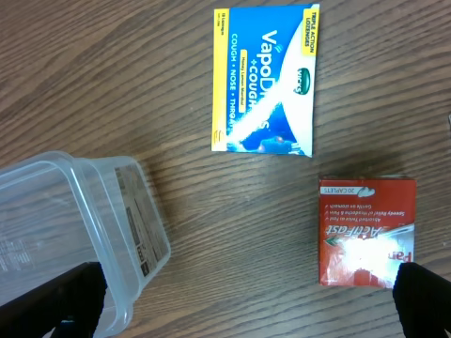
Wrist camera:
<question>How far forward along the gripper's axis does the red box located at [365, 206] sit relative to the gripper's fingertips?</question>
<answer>12.6 centimeters</answer>
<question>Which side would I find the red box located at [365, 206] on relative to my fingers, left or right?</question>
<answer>right</answer>
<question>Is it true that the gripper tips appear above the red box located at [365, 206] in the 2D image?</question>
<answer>no</answer>
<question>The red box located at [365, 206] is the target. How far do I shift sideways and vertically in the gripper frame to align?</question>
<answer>right: 9.0 centimeters, down: 5.1 centimeters</answer>
